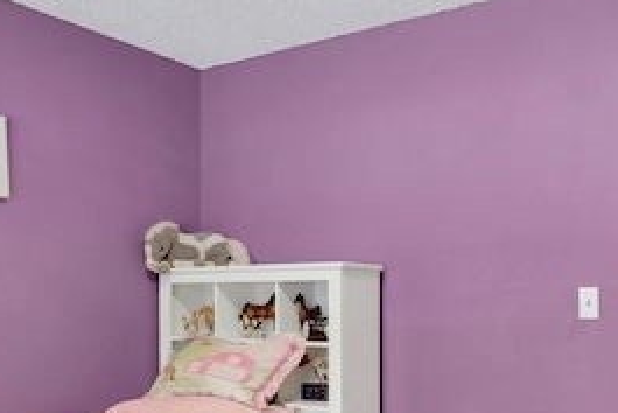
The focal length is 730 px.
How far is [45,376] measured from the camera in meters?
2.94

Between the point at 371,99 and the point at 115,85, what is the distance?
3.71ft

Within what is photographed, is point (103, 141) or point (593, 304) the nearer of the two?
point (593, 304)

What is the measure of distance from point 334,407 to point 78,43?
1.84m

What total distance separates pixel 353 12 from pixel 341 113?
42 centimetres

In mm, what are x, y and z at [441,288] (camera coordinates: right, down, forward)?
(528, 325, 2835)

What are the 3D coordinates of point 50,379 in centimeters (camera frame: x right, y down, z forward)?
(-102, 70, 295)

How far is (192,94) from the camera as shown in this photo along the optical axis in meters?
3.71

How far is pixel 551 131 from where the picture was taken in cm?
263

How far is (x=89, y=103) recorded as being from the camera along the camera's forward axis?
3.23 metres

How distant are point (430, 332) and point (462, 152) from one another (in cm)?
71

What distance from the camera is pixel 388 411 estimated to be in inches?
115

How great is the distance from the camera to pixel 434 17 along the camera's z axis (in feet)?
9.74

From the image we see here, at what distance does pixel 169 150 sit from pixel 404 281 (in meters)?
1.32

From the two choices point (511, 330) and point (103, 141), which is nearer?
point (511, 330)

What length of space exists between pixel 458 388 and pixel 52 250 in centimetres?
170

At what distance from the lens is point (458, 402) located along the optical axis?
2743mm

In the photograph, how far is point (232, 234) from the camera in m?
3.52

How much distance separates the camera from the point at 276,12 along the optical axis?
302 cm

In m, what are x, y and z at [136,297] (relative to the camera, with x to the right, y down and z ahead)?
(-0.76, 0.42, 3.33)
